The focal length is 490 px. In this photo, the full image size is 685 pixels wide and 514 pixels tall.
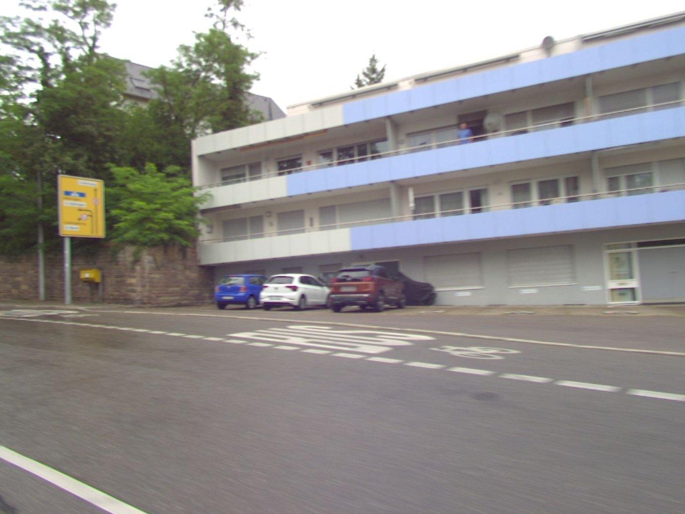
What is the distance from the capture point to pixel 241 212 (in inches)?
1020

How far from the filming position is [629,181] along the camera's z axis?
63.7 feet

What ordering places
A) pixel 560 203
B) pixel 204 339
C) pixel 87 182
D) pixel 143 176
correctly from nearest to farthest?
pixel 204 339
pixel 560 203
pixel 87 182
pixel 143 176

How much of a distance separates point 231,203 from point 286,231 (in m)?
3.43

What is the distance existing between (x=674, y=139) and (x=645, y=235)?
11.2 ft

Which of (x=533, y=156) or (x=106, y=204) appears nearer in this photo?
(x=533, y=156)

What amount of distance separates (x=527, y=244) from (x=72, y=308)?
18400 mm

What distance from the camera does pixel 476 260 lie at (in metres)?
21.2

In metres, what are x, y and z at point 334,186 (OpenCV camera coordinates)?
(-0.38, -3.07, 22.16)

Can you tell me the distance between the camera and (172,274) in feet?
76.5

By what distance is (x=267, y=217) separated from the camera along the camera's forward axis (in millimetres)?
25214

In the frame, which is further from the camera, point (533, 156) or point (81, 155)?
point (81, 155)

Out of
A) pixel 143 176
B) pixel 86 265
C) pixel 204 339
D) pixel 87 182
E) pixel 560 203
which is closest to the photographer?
pixel 204 339

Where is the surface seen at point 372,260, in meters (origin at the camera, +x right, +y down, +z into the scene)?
(1.35, 0.18, 22.90)

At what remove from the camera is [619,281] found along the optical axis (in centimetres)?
1903

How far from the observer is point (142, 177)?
75.0ft

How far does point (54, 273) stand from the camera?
23.6 meters

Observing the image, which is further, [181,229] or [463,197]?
[181,229]

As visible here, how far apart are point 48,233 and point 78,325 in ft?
43.8

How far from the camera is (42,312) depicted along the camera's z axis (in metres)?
18.6

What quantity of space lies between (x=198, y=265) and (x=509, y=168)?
1543 cm

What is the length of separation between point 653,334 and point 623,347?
6.23 ft

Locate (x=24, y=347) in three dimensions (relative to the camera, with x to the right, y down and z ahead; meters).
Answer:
(-6.04, 1.67, 9.19)
